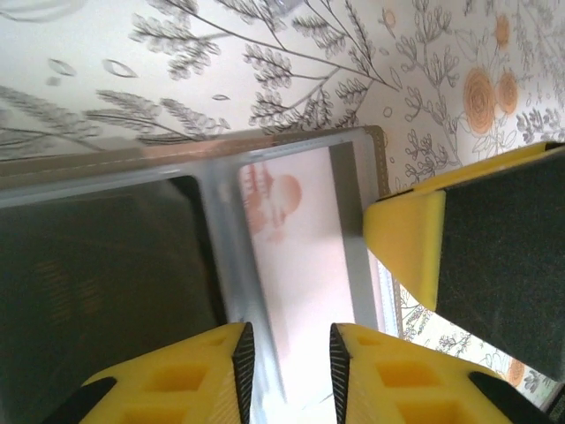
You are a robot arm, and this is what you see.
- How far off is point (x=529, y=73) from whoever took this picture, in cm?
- About 24.7 cm.
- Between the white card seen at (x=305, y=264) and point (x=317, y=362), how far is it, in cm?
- About 3.9 cm.
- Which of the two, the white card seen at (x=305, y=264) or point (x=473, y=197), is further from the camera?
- The white card seen at (x=305, y=264).
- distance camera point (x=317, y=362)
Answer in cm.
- About 12.7 cm.
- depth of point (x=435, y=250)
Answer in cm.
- About 9.6 cm.
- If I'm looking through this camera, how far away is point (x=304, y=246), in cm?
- About 11.7 cm.
